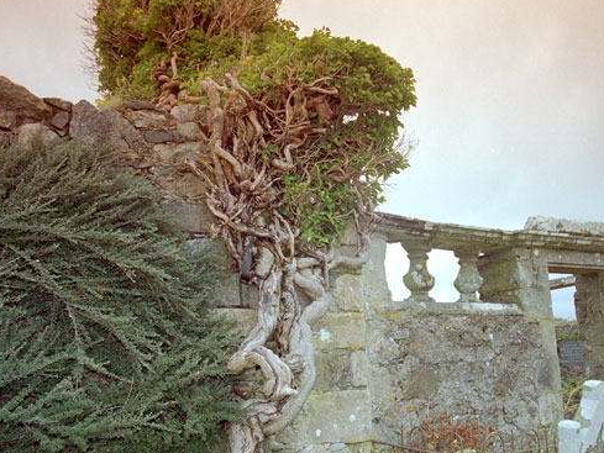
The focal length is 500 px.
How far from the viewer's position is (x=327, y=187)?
4.19 m

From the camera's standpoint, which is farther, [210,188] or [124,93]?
[124,93]

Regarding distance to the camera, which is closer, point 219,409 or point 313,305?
point 219,409

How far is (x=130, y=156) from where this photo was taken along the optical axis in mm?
3878

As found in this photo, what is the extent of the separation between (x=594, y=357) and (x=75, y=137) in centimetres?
638

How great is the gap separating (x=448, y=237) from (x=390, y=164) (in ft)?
3.89

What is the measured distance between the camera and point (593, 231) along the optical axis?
591cm

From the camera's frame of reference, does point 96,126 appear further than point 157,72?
No

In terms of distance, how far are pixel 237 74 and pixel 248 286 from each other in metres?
1.74

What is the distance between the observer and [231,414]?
3.22m

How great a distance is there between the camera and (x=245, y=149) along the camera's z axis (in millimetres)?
4017

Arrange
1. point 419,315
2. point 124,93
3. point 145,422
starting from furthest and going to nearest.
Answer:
point 124,93
point 419,315
point 145,422

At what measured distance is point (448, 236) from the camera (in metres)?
5.05

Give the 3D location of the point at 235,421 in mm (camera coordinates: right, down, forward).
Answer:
(-428, 1280, 3317)

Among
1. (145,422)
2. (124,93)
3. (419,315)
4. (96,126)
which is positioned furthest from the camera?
(124,93)

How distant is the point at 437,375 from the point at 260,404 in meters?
2.04

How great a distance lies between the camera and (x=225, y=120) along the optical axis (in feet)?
13.1

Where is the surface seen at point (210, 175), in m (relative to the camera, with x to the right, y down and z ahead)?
(-0.70, -0.40, 4.00)

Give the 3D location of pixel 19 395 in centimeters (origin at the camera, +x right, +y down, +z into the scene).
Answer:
(-140, 85, 261)

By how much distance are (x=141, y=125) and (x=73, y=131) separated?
0.50 m

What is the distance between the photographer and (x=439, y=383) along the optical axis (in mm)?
4661

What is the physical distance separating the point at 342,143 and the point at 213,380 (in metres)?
2.15

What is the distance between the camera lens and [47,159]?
3181mm
